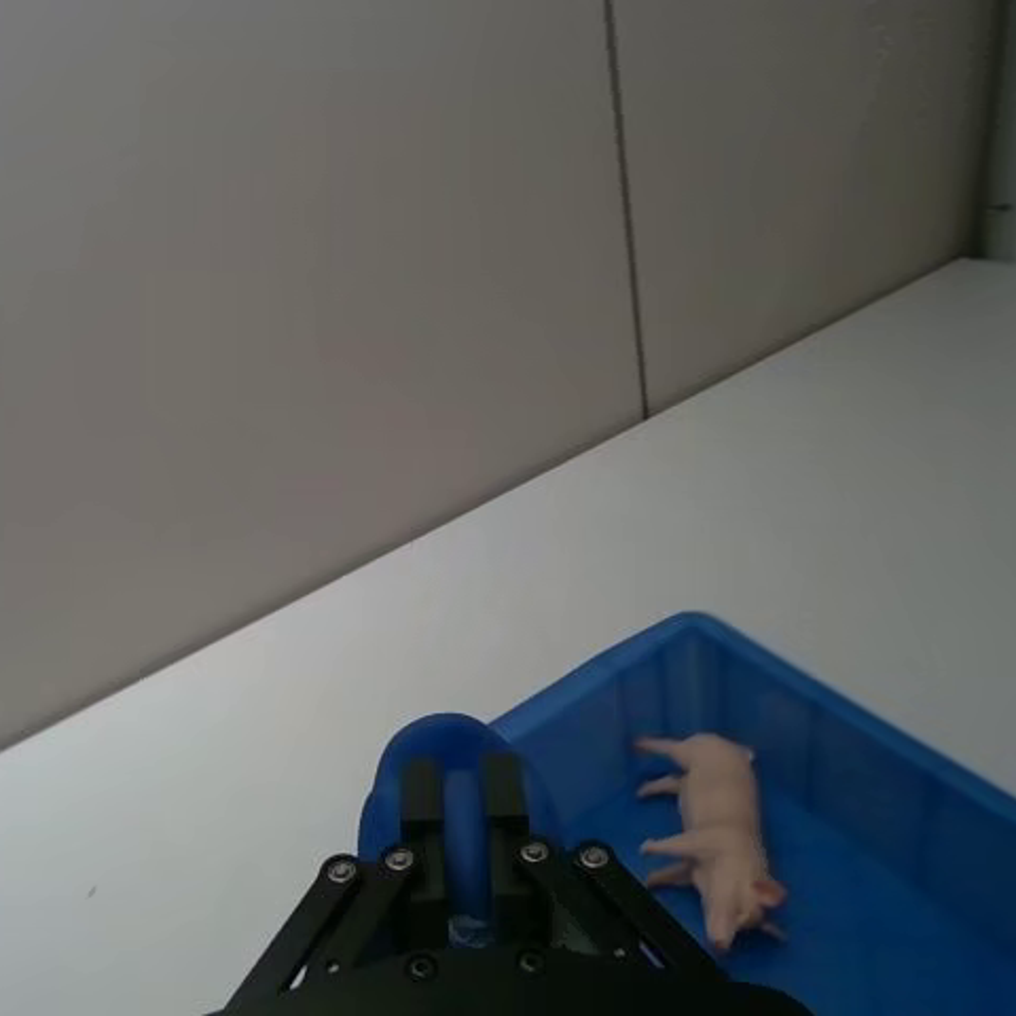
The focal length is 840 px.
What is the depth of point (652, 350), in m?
0.66
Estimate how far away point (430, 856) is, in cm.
15.2
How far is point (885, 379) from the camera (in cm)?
65.8
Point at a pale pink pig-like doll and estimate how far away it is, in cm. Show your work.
Position in the image: (718, 847)
Edge pixels: (695, 734), (723, 948)
Apparent size = √((723 − 695)² + (948 − 734)²) = 216 px
True size ≈ 8.7 cm
Depth = focal length × true size / apparent size = 840 × 8.7 / 216 = 33.8 cm
